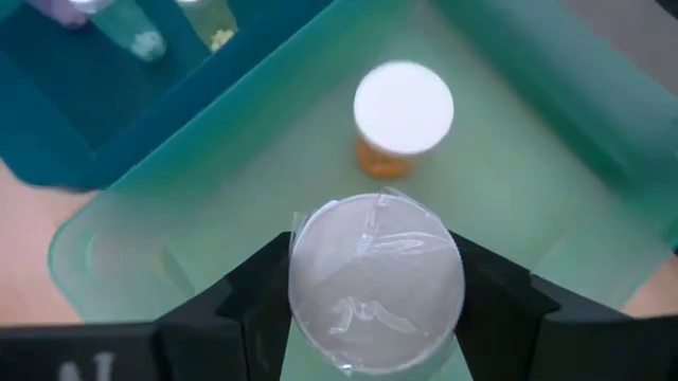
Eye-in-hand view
- From the camera's point of view, is the white cap located at column 404, row 104 or the bottle located at column 119, row 17 farther away?
- The bottle sits farther back.
- Please work out how wide the white cap located at column 404, row 104 is.
- Probably around 4.4 centimetres.
